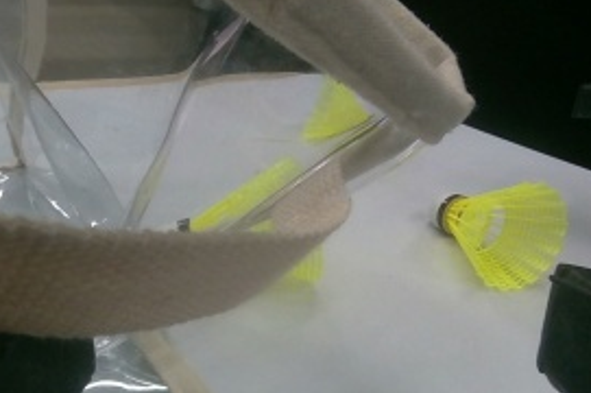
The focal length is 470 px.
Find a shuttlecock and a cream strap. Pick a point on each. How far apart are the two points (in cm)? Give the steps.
Shuttlecock: pixel (504, 223), depth ≈ 29.7 cm
Cream strap: pixel (145, 282), depth ≈ 6.3 cm
Offset in the image plane ≈ 16.9 cm
Depth offset = 29.7 - 6.3 = 23.4 cm
Total distance = √(offset in the image plane² + depth offset²) = √(16.9² + 23.4²) = 28.9 cm
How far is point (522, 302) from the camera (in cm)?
26.9
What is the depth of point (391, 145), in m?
0.115
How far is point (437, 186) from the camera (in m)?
0.396
